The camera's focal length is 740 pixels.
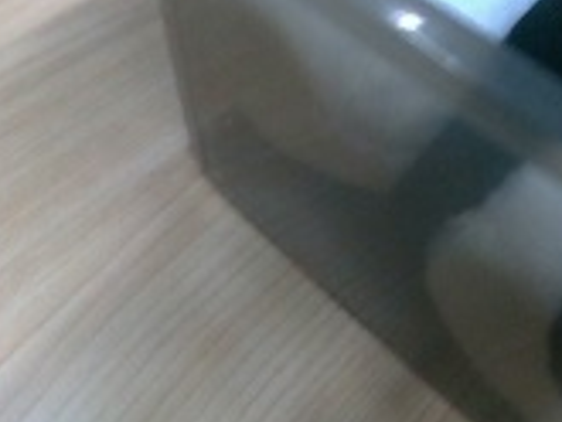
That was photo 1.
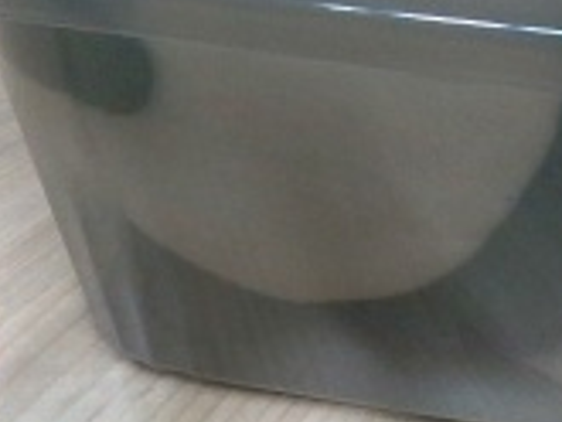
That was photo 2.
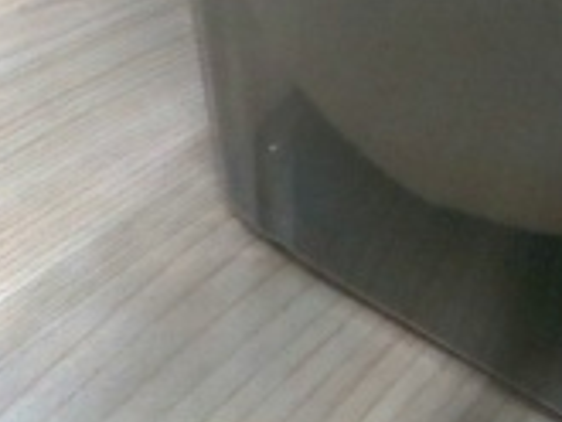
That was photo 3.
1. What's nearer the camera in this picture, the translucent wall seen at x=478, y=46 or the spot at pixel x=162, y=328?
The translucent wall seen at x=478, y=46.
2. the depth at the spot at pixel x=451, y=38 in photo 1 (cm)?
11.9 centimeters.
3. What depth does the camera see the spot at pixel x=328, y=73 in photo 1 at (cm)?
15.9 centimeters.
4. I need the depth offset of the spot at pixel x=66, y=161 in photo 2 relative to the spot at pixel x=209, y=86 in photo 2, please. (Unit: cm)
2.0 centimeters.
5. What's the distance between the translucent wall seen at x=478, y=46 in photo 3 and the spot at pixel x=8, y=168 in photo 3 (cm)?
12.7 centimeters.
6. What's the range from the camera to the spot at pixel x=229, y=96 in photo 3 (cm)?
14.8 centimeters.
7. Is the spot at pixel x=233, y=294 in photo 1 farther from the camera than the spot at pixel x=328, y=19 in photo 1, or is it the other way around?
The spot at pixel x=233, y=294 in photo 1.
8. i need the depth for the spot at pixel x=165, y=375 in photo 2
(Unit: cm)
19.4 centimeters.
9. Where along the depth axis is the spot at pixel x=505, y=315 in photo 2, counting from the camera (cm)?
15.6 centimeters.
